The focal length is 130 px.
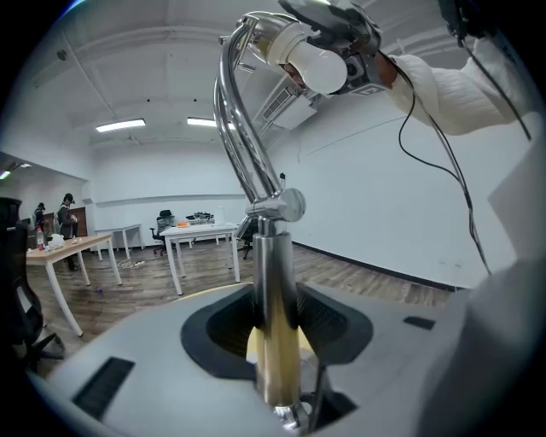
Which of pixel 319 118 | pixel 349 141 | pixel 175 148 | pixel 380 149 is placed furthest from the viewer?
pixel 175 148

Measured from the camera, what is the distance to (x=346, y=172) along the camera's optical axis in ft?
6.338

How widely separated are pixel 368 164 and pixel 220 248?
345.3 cm

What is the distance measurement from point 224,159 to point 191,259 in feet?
10.100

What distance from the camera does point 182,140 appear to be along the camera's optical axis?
3.006 metres

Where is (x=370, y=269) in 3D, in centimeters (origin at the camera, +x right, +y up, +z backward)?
(150.3, -78.1, -166.9)

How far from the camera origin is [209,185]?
356.7cm

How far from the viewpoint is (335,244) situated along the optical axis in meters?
2.245

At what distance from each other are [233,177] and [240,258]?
2634 millimetres

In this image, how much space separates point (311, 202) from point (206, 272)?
2.380 m

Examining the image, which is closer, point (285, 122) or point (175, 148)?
point (285, 122)

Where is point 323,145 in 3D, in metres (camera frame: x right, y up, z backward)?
(0.967, 1.452, -2.239)

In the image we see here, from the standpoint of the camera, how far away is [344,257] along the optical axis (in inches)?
82.30

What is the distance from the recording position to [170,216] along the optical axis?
2.971 metres

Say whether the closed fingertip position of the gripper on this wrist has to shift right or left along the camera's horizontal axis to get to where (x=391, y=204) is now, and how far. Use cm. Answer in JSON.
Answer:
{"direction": "right", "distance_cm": 157.6}

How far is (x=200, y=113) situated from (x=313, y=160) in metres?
2.920

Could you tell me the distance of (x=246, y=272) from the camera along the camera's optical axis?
188.5 centimetres

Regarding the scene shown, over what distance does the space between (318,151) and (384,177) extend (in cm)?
137.5

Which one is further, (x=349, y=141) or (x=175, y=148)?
(x=175, y=148)

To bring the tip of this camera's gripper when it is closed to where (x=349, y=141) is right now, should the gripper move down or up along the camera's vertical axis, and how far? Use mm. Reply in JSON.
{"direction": "up", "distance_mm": 1364}

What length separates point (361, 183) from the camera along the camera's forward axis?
1743 mm

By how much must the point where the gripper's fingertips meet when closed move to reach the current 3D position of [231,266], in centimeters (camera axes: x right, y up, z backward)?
(-73.0, -74.8, -193.8)

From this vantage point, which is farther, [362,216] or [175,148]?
[175,148]

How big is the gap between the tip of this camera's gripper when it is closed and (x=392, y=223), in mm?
2056

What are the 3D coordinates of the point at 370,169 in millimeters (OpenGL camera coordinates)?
(1427, 743, -1583)

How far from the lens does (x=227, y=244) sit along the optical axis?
2.022 meters

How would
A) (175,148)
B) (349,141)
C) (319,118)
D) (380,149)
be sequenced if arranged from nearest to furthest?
(380,149) < (349,141) < (319,118) < (175,148)
